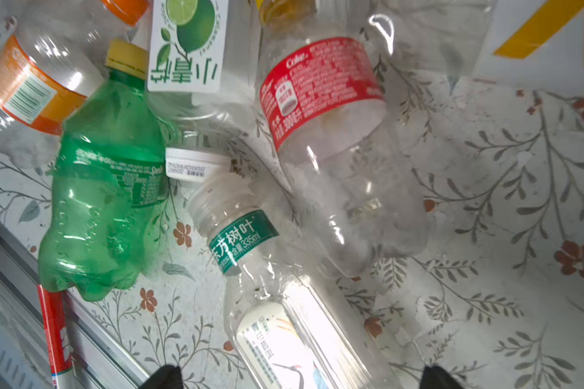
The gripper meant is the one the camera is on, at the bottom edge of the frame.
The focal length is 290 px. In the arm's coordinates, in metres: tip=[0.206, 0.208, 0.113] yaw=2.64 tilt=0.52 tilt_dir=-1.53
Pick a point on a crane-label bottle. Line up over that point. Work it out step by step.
Crane-label bottle: pixel (307, 368)
Going straight down, the gripper lands at: (329, 321)
Gap right in the picture ≈ -0.010 m
Gap up in the picture ≈ -0.019 m
Picture right, in the arm's axes = (cos(yaw), sin(yaw)) = (cos(2.64), sin(2.64)) = (-0.877, 0.481)
Picture up, in the arm's axes = (-sin(yaw), cos(yaw)) = (-0.481, -0.877)
Move = gap right × picture right + gap up × picture up = -0.010 × (-0.877, 0.481) + (-0.019) × (-0.481, -0.877) = (0.018, 0.012) m
Target = tip + move = (0.206, 0.208) + (0.018, 0.012) = (0.224, 0.220) m
Distance to move = √(0.018² + 0.012²) = 0.022 m
Lined up already (within 0.02 m)? 0.022 ≥ 0.02, so no
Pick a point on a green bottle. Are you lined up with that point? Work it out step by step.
Green bottle: pixel (99, 206)
Going straight down, the gripper lands at: (329, 321)
Gap right in the picture ≈ -0.145 m
Gap up in the picture ≈ 0.054 m
Picture right, in the arm's axes = (cos(yaw), sin(yaw)) = (cos(2.64), sin(2.64)) = (-0.877, 0.481)
Picture up, in the arm's axes = (-sin(yaw), cos(yaw)) = (-0.481, -0.877)
Move = gap right × picture right + gap up × picture up = -0.145 × (-0.877, 0.481) + 0.054 × (-0.481, -0.877) = (0.101, -0.117) m
Target = tip + move = (0.206, 0.208) + (0.101, -0.117) = (0.307, 0.091) m
Distance to move = √(0.101² + (-0.117)²) = 0.155 m
Lined up (within 0.02 m)? 0.155 ≥ 0.02, so no
